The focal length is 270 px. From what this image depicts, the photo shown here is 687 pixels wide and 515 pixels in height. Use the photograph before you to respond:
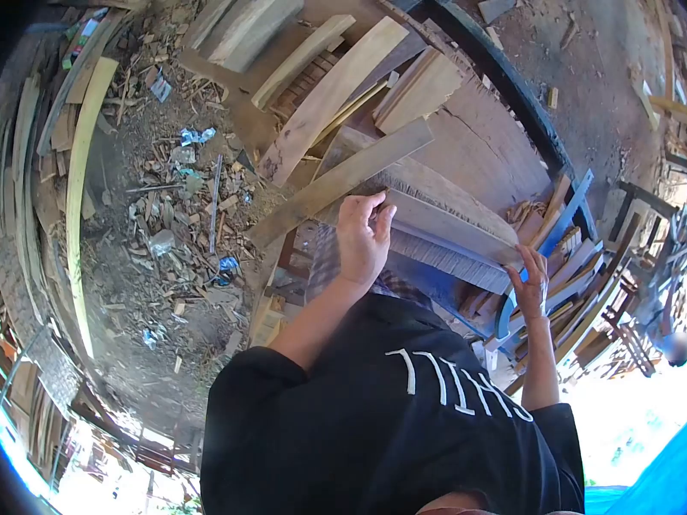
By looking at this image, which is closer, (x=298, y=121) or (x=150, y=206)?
(x=298, y=121)

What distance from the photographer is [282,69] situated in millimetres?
330

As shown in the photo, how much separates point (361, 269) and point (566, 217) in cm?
54.5

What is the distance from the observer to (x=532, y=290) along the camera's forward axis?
1.248ft

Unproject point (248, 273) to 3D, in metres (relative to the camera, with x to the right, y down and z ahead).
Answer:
(-0.491, 0.081, 1.308)

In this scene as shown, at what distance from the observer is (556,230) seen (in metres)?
0.48

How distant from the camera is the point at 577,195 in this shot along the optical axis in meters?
0.46

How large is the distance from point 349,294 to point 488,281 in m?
0.31

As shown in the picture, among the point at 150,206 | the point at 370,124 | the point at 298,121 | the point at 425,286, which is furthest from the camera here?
the point at 150,206

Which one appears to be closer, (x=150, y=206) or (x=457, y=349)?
(x=457, y=349)

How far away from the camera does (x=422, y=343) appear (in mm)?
317

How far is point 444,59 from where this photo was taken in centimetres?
33.9

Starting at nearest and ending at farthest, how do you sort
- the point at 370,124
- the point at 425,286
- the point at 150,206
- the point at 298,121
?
1. the point at 298,121
2. the point at 370,124
3. the point at 425,286
4. the point at 150,206

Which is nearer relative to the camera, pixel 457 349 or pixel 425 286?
pixel 457 349

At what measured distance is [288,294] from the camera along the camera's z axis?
832mm

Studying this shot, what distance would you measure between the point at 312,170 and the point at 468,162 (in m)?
0.29

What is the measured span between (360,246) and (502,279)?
34.2cm

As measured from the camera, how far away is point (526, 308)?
0.39 meters

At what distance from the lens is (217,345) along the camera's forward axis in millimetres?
1659

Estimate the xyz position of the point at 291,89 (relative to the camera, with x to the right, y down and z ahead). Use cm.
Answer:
(-8.8, -26.6, 35.2)

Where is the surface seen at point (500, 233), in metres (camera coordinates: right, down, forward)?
(0.298, -0.047, 0.442)

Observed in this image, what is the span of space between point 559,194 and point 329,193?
1.802ft

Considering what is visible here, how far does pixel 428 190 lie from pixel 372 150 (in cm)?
11.1
